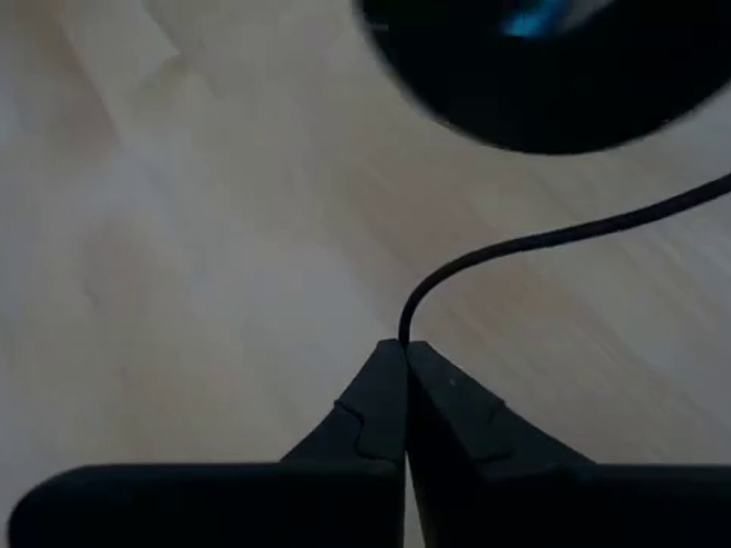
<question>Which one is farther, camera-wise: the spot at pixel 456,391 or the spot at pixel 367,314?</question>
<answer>the spot at pixel 367,314</answer>
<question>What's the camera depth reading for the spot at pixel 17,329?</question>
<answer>19.5 cm</answer>
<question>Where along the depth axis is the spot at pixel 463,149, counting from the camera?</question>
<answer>16.3 cm</answer>
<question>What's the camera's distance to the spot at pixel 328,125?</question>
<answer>18.3 cm</answer>
